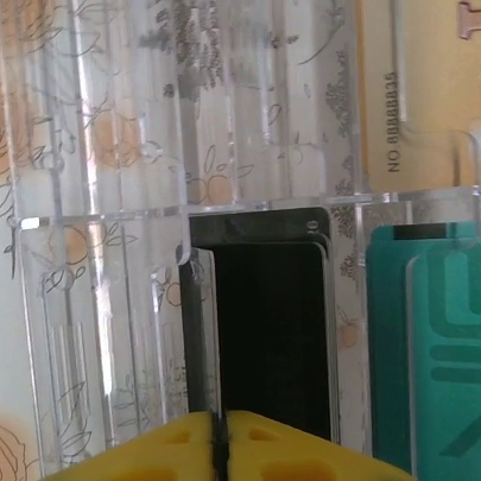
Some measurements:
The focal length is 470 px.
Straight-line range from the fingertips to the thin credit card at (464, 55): 0.10m.
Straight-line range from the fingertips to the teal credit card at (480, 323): 0.07m.
